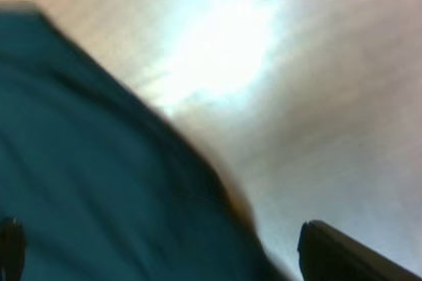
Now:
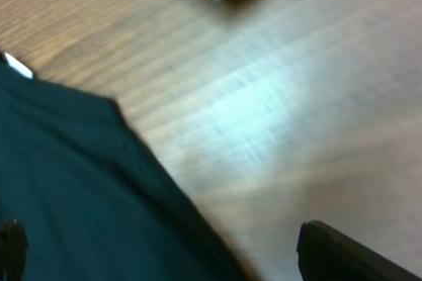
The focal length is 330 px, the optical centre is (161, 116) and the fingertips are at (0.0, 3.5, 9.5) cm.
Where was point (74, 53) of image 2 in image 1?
out of view
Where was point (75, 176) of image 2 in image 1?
[20, 92]
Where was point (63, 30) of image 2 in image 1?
out of view
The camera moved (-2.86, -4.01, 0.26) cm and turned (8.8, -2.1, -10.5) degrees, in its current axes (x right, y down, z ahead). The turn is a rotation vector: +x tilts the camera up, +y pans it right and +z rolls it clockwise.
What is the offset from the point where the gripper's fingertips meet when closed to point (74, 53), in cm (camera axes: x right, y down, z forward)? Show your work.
Same point in image 1: out of view, so can't triangulate
Depth ≈ 22.6 cm
Right of the camera = (x - centre x) × depth / focal length = (74 - 161) × 22.6 / 330 = -6.0 cm
Down from the camera = (y - centre y) × depth / focal length = (53 - 116) × 22.6 / 330 = -4.3 cm
Offset = (right, down, depth) - fingertips = (-6.0, -4.3, 22.6) - (0.0, 3.5, 9.5) = (-6.0, -7.8, 13.1) cm
Between the fingers? no
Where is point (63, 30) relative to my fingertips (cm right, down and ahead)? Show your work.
Same point in image 1: out of view, so can't triangulate
Depth ≈ 23.0 cm
Right of the camera = (x - centre x) × depth / focal length = (63 - 161) × 23.0 / 330 = -6.8 cm
Down from the camera = (y - centre y) × depth / focal length = (30 - 116) × 23.0 / 330 = -6.0 cm
Offset = (right, down, depth) - fingertips = (-6.8, -6.0, 23.0) - (0.0, 3.5, 9.5) = (-6.8, -9.5, 13.5) cm
Between the fingers? no
